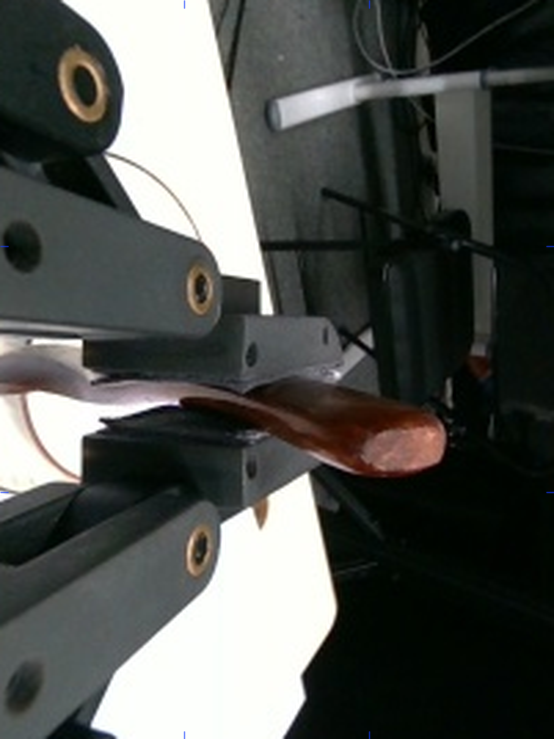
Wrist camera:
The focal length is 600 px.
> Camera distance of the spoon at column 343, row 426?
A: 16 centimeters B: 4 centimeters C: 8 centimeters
C: 8 centimeters
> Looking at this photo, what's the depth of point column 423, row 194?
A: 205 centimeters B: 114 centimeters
A: 205 centimeters
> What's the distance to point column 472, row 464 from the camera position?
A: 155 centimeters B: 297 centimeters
A: 155 centimeters
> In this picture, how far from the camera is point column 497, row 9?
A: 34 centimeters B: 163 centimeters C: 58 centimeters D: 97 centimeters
B: 163 centimeters
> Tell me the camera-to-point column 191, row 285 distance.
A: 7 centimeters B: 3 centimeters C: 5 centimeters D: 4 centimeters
A: 7 centimeters
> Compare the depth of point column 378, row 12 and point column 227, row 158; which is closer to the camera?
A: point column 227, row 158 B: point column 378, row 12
A: point column 227, row 158
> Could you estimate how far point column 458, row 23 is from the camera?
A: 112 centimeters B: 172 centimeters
B: 172 centimeters
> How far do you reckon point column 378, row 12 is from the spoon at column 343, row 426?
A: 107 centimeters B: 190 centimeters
B: 190 centimeters
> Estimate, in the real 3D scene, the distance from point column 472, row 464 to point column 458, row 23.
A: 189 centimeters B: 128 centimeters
B: 128 centimeters
